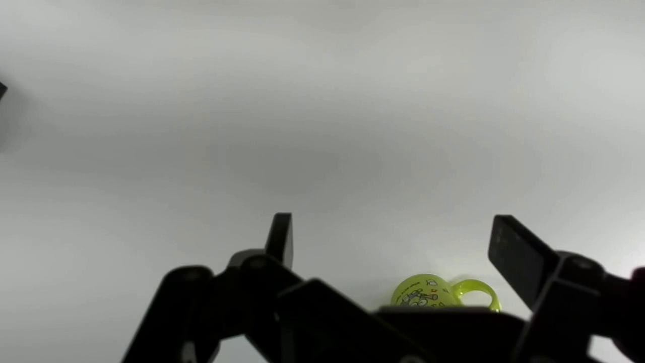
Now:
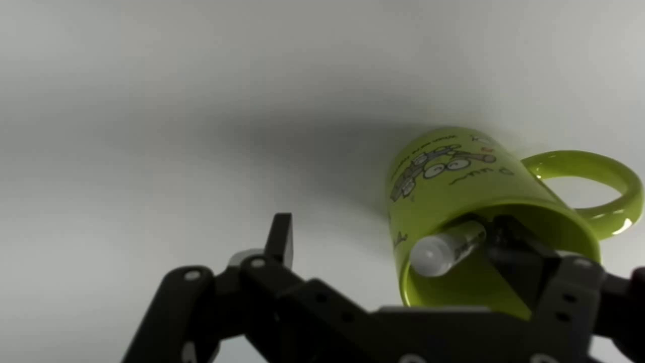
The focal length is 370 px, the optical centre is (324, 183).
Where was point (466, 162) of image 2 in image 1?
[425, 301]
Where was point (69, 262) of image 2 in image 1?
out of view
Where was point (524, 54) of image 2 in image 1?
[440, 239]
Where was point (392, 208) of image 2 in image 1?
hidden
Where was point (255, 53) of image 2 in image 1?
[319, 261]
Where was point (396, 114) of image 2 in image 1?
[390, 274]
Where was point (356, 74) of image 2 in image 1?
[367, 261]
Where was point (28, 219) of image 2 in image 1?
out of view
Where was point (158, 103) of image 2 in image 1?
hidden
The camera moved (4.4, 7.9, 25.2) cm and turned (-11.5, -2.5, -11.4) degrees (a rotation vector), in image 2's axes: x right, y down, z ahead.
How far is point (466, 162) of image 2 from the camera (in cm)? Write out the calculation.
Match in image 1: (425, 301)
Lens distortion: small
Without the rotation = (425, 301) rotated by (11.5, 2.5, 11.4) degrees = (420, 243)
Disparity in y = 243 − 162 = 81 px
Pixels from centre = 243 − 183 = 60 px
Depth = (focal length × move down − pixels from centre × move ahead) ÷ disparity = (370 × 7.9 − 60 × 25.2) ÷ 81 = (2923 − 1512) ÷ 81 = 1411 ÷ 81 = 17.4 cm
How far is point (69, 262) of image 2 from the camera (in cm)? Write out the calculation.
Match in image 1: out of view, so can't triangulate
Depth by eye ≈ 29.5 cm
